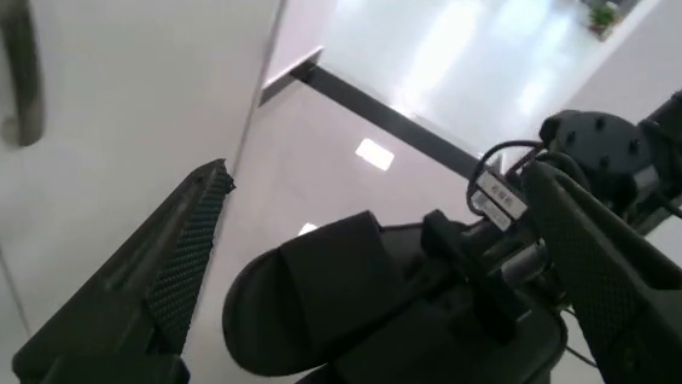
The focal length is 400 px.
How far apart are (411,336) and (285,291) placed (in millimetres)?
95

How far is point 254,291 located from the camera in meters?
0.289

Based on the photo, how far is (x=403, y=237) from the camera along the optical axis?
0.346 metres

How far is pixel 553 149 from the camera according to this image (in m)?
0.275

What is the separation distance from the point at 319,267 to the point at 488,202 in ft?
0.415

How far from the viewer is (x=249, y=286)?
11.42 inches

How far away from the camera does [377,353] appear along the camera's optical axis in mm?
267

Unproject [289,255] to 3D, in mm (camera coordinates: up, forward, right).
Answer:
(-47, 293, -39)

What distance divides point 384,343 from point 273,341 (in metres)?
0.077

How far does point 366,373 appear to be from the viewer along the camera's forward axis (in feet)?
0.850

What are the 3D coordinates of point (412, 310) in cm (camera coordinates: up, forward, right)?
(-8.6, 28.3, 5.1)

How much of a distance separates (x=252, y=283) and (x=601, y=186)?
25.9 cm

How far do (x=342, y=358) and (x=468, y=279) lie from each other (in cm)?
11.1

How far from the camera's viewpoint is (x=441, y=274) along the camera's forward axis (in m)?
0.303

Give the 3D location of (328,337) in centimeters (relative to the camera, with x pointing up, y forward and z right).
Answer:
(-9.9, 26.6, -0.8)

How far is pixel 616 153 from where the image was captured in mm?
273

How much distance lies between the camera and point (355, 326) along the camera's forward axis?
27.1 cm
